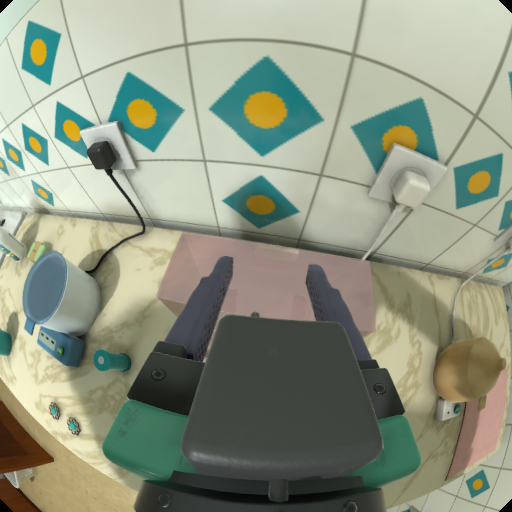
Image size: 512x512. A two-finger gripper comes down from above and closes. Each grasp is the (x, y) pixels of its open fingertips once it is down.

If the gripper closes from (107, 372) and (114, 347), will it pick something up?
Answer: Yes

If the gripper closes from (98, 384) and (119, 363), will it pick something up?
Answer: No

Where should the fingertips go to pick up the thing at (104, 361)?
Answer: [[112, 345], [113, 378]]

